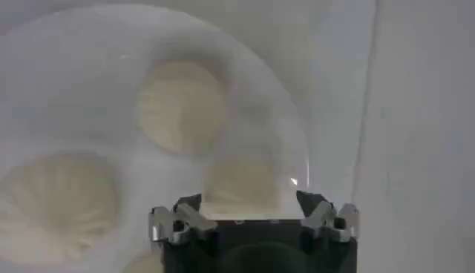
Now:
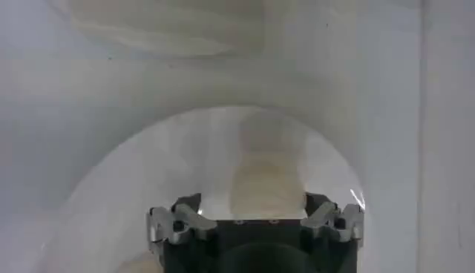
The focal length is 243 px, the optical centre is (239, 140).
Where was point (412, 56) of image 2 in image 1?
[365, 16]
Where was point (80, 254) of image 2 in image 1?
out of view
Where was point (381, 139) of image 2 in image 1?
[327, 88]
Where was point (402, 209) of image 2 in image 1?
[340, 159]
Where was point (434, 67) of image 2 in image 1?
[384, 30]
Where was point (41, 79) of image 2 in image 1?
out of view
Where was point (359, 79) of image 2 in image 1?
[312, 25]
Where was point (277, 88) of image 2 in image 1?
[226, 13]
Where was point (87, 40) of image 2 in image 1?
out of view
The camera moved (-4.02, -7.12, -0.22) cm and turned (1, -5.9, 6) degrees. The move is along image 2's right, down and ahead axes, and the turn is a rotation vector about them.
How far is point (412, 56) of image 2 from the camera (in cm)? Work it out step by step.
In image 1: (365, 16)
Lens distortion: small
Without the rotation = (365, 16) rotated by (-1, 5.9, -6) degrees = (383, 0)
Disparity in y = 0 - 56 = -56 px
Pixels from centre = 0 - 140 = -140 px
Depth = (focal length · move down - pixels from centre · move ahead) / disparity = (243 · (-7.12) - (-140) · (-0.22)) / (-56) = (-1730.16 - 30.8) / (-56) = -1760.96 / (-56) = 31.4 cm
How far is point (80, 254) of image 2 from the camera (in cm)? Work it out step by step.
In image 1: out of view, so can't triangulate
Depth ≈ 18.5 cm
